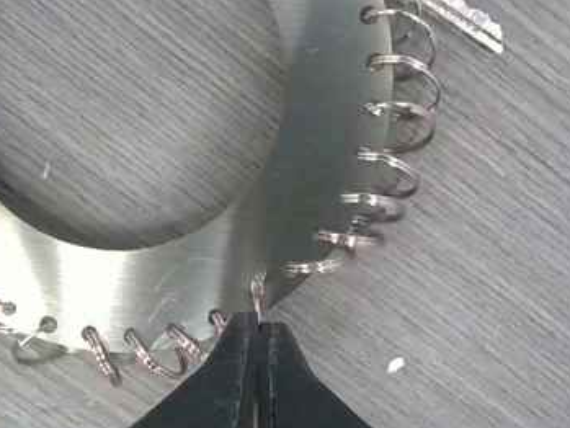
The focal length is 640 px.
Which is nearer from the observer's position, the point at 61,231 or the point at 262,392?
the point at 262,392

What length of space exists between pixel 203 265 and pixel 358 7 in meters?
0.079

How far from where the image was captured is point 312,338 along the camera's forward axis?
0.602 ft

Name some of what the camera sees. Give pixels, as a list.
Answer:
- keyring (307, 146)

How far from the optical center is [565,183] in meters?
0.180

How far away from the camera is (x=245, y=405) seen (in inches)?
3.57

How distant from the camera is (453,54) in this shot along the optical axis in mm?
174

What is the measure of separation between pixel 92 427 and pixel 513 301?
0.129 metres

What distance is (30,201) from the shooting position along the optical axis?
0.176m

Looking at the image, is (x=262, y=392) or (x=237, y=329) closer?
(x=262, y=392)

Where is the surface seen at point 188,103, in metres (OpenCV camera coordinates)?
(-0.026, -0.029, 0.174)

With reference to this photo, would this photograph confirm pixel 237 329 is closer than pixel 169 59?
Yes

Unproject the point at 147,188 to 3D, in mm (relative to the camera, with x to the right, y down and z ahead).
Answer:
(-38, -7, 177)

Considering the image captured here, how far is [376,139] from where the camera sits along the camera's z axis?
0.567ft

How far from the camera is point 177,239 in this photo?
17.6 cm

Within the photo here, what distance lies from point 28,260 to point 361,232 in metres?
0.092

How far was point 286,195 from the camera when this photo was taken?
0.174m

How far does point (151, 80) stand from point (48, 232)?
0.051m
